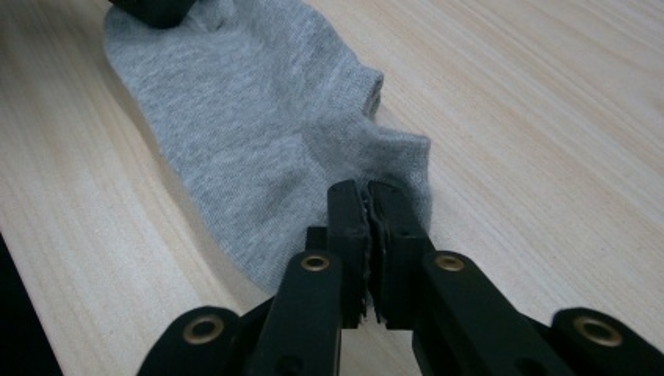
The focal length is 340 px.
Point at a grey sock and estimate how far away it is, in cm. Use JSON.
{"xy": [254, 90], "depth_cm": 14.0}
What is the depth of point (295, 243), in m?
0.10
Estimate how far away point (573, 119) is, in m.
0.15
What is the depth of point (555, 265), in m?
0.12
